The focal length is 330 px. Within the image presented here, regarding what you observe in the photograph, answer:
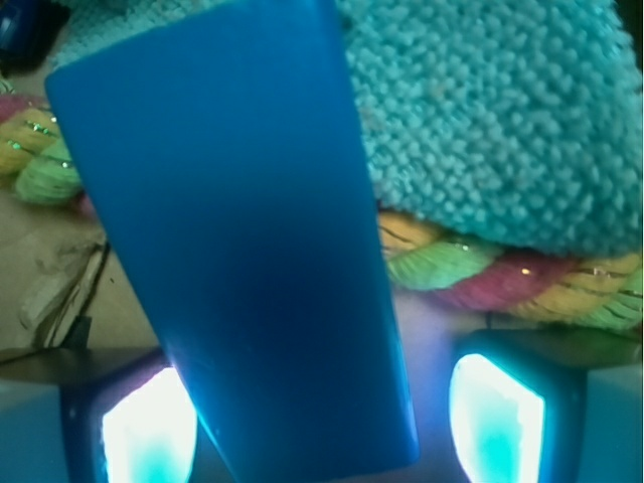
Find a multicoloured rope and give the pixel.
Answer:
(483, 267)

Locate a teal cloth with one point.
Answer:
(503, 112)

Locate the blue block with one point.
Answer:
(242, 232)

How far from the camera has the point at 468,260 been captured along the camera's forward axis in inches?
2.23
